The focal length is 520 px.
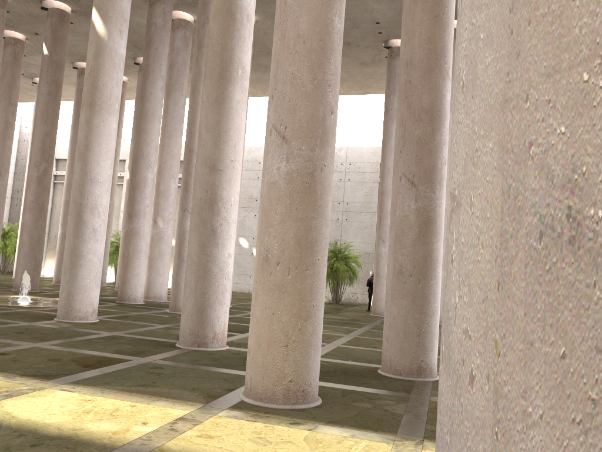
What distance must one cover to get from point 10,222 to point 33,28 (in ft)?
52.9

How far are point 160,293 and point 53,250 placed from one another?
17.6 meters

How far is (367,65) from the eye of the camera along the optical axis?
22542 mm

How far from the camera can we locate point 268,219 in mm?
5509

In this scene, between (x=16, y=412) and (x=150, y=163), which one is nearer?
(x=16, y=412)

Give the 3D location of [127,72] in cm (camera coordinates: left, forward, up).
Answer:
(851, 2564, 753)

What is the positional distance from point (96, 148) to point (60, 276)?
1496cm

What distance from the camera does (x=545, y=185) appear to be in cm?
107

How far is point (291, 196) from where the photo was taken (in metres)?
5.44

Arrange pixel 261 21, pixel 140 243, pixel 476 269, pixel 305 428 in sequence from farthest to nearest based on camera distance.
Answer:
pixel 261 21, pixel 140 243, pixel 305 428, pixel 476 269

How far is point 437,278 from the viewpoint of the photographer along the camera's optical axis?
749cm

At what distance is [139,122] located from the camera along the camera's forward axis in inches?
671

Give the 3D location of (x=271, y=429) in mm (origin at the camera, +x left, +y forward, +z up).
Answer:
(256, 4500, -1753)

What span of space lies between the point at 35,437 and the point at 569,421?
398 centimetres

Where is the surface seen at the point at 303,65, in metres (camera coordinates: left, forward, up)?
(-0.02, 5.56, 1.71)

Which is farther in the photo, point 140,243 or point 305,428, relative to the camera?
point 140,243

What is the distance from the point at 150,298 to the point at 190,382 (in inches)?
503

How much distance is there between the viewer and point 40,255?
18.5 m

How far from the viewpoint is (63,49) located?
19.2 meters

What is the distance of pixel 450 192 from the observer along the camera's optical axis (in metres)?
1.38

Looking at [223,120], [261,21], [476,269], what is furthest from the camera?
[261,21]

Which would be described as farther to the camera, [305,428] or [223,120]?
[223,120]

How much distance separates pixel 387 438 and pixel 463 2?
3.95 metres
